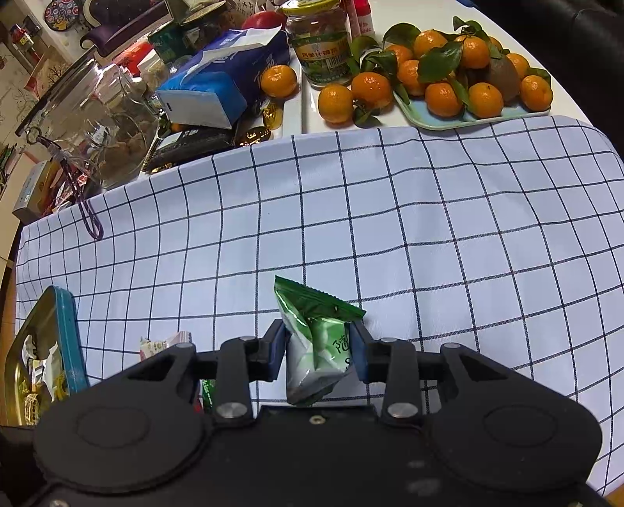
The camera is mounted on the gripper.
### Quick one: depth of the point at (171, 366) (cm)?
That's 7.7 cm.

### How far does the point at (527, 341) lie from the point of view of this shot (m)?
I'd estimate 0.166 m.

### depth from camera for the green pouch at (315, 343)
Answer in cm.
It's roughly 12.4 cm from the lens.

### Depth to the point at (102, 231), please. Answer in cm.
Its depth is about 30.0 cm.

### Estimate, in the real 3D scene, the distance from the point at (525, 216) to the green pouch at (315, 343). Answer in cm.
About 20.6 cm.

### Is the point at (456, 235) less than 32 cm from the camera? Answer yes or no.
yes

